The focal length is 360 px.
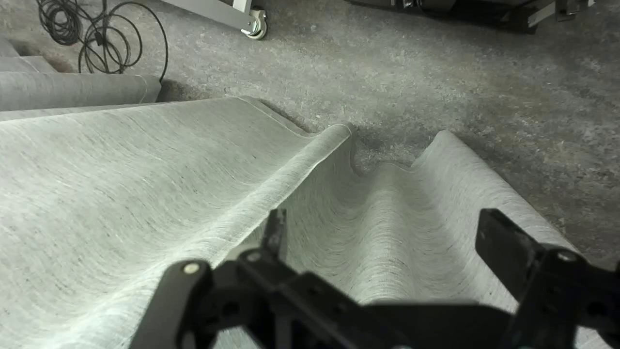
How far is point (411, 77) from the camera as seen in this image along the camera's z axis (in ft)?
4.516

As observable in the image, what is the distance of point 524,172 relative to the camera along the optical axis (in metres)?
1.341

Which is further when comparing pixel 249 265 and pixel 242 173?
pixel 242 173

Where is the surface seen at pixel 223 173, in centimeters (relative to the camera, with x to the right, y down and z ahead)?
(-19.6, -0.5, 79.7)

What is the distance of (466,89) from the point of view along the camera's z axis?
1333 millimetres

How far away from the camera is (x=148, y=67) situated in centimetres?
168.0

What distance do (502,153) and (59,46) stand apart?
6.917ft

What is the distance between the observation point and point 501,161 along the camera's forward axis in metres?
1.353

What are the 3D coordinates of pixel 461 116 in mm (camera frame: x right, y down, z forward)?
(577, -226, 1356)

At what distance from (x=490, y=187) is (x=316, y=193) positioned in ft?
1.052

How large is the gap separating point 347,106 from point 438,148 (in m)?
0.476

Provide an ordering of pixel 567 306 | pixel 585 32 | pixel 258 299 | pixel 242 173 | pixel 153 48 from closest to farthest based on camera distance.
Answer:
pixel 567 306 < pixel 258 299 < pixel 242 173 < pixel 585 32 < pixel 153 48

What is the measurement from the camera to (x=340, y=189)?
0.994 metres

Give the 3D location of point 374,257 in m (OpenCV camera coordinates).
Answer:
(0.083, 0.106, 0.462)

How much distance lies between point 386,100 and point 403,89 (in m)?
0.074

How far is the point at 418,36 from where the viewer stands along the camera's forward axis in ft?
4.405

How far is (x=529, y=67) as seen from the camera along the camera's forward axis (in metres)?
1.267

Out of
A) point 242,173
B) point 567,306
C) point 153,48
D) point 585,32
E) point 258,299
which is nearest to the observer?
point 567,306

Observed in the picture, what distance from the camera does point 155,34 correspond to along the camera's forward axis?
163.4 centimetres

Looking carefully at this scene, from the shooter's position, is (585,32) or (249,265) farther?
(585,32)

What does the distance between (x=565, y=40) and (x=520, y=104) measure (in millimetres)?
245

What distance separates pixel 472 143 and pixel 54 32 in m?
2.031
